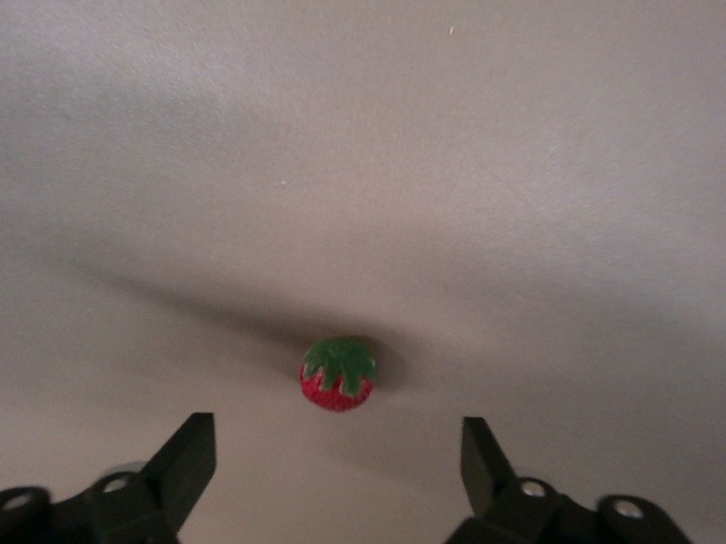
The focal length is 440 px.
Planning a pinch grasp on the small red strawberry: how wide is it? A rough figure will do.
Answer:
31 mm.
distance from camera to the small red strawberry? A rough figure will do.
Answer:
180 mm.
